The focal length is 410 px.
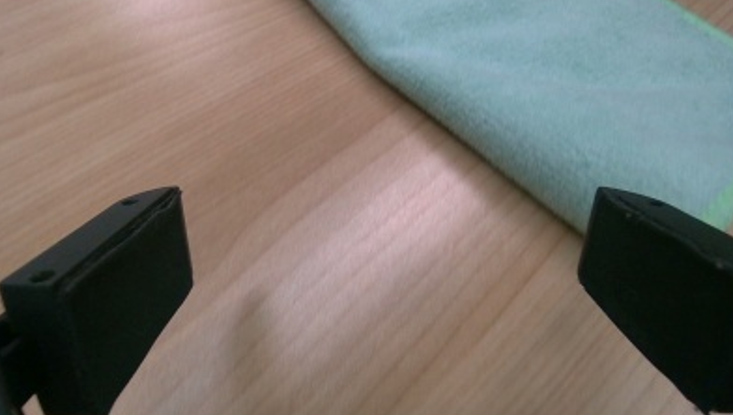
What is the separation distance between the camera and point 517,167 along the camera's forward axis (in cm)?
13.9

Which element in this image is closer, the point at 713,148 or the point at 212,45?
the point at 713,148

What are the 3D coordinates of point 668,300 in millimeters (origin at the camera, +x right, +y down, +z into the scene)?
(50, 15, 68)

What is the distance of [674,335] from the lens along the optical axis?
0.221 feet

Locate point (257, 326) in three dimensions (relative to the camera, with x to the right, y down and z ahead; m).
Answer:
(-0.033, 0.035, 0.120)

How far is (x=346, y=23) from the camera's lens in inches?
6.66

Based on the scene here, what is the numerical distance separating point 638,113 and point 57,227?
0.209 meters

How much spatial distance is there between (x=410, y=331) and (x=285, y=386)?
39 millimetres

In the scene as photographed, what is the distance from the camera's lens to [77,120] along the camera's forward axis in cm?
15.2

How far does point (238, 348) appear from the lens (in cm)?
11.7

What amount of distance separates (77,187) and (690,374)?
0.568 ft

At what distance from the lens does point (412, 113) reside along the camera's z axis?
0.157 metres

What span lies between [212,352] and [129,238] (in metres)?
0.062

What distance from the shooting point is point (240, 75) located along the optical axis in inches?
6.44

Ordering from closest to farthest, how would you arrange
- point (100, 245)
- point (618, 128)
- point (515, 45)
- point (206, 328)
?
point (100, 245) → point (206, 328) → point (618, 128) → point (515, 45)

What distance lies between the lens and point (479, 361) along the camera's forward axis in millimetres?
117

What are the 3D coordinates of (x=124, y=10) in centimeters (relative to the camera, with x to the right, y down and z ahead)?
(-10.9, -8.9, 18.0)

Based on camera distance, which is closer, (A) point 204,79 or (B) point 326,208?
(B) point 326,208

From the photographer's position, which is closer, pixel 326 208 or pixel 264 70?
pixel 326 208

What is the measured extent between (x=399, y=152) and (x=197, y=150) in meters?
0.074

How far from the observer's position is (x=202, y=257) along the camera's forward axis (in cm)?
12.9

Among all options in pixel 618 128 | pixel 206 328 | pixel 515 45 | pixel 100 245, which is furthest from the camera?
pixel 515 45

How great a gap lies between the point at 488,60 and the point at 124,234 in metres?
0.143
